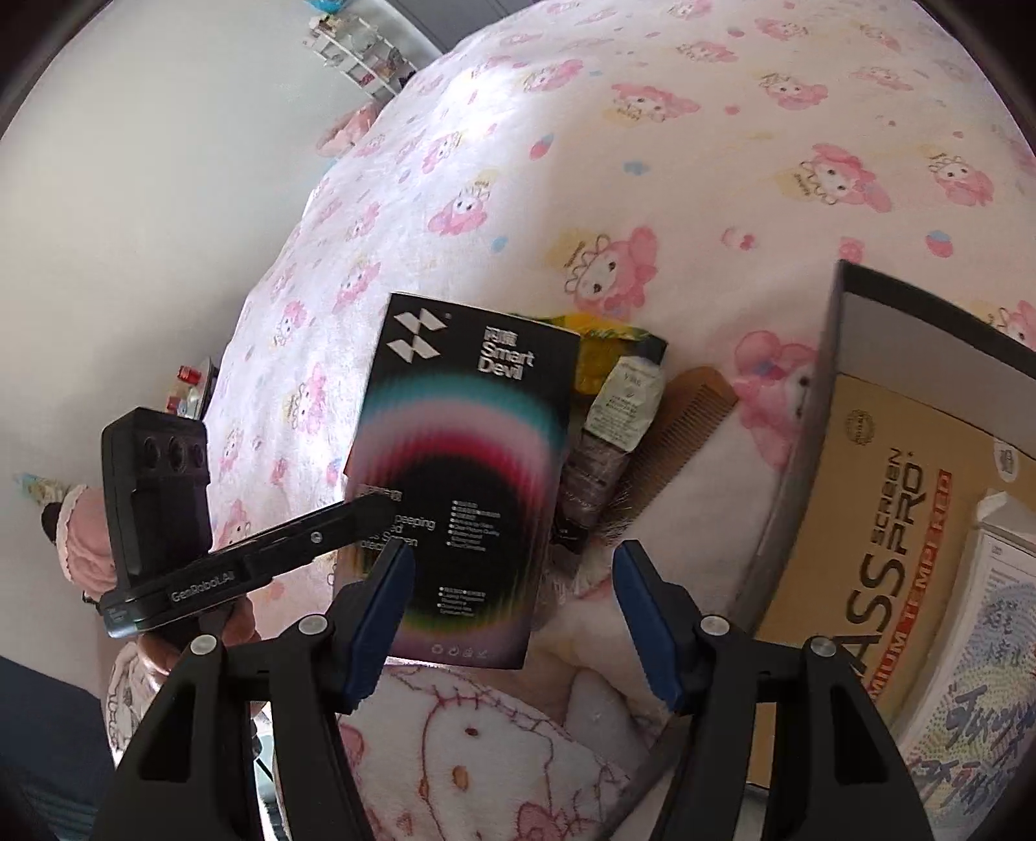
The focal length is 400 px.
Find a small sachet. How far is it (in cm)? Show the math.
Location: (625, 408)
Edges: (551, 547), (661, 339)
Size in the image = sqrt((661 - 551)^2 + (547 - 339)^2) = 235 px
Physical size ≈ 13.5 cm
Depth = focal length * physical size / size in the image = 400 * 13.5 / 235 = 23.0 cm
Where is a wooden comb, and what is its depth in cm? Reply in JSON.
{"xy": [679, 426], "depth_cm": 21.1}
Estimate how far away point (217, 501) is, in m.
0.447
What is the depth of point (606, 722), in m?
0.179
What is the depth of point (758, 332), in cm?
19.6
